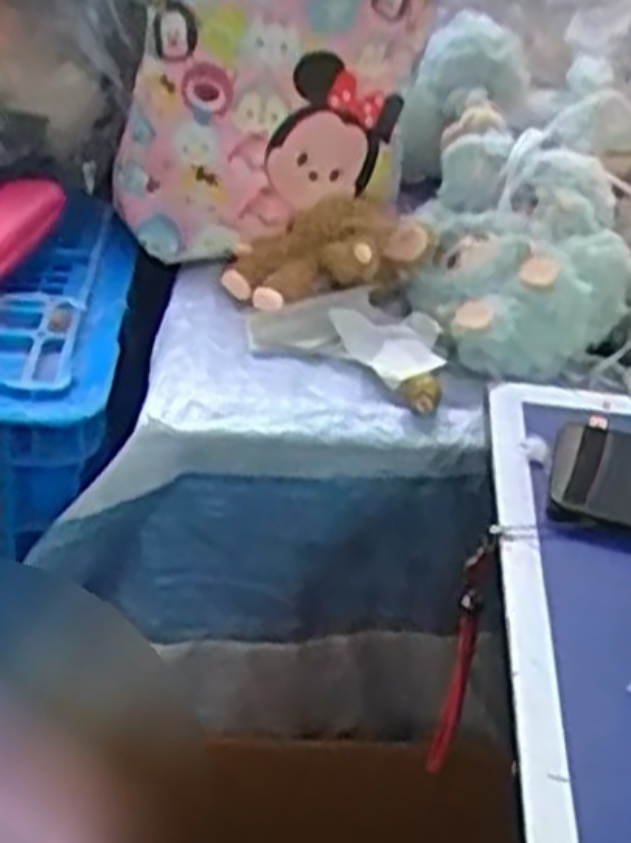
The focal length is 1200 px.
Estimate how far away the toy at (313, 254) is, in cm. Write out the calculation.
Edges: (221, 277), (431, 234)
True span ≈ 14.1 cm
Span in pixels = sqrt((431 - 221)^2 + (277 - 234)^2) = 214 px
Distance from the camera = focal length * true span / span in pixels = 1200 * 14.1 / 214 = 79.1 cm
